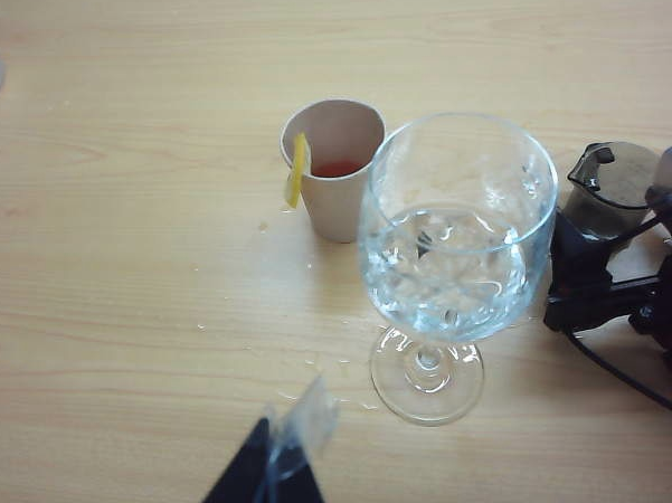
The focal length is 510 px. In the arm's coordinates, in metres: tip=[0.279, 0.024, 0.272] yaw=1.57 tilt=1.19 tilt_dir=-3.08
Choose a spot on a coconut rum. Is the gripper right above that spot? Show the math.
Coconut rum: at (448, 274)
Going straight down, the gripper lands: below the image
Gap right in the image ≈ 0.047 m
Gap up in the image ≈ 0.083 m
Image right, in the arm's axes = (cos(yaw), sin(yaw)) = (cos(1.57), sin(1.57)) = (0.001, 1.000)
Image up, in the arm's axes = (-sin(yaw), cos(yaw)) = (-1.000, 0.001)
Move = gap right * image right + gap up * image up = 0.047 * (0.001, 1.000) + 0.083 * (-1.000, 0.001) = (-0.083, 0.047) m
Goal = tip + move = (0.279, 0.024) + (-0.083, 0.047) = (0.196, 0.071) m
Distance to move = sqrt((-0.083)^2 + 0.047^2) = 0.095 m
Lined up (within 0.02 m)? 0.095 >= 0.02, so no
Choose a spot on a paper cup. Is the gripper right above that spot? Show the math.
Paper cup: at (337, 180)
Going straight down, the gripper lands: below the image
Gap right in the image ≈ -0.004 m
Gap up in the image ≈ 0.201 m
Image right, in the arm's axes = (cos(yaw), sin(yaw)) = (cos(1.57), sin(1.57)) = (0.001, 1.000)
Image up, in the arm's axes = (-sin(yaw), cos(yaw)) = (-1.000, 0.001)
Move = gap right * image right + gap up * image up = -0.004 * (0.001, 1.000) + 0.201 * (-1.000, 0.001) = (-0.201, -0.004) m
Goal = tip + move = (0.279, 0.024) + (-0.201, -0.004) = (0.078, 0.020) m
Distance to move = sqrt((-0.201)^2 + (-0.004)^2) = 0.201 m
Lined up (within 0.02 m)? 0.201 >= 0.02, so no
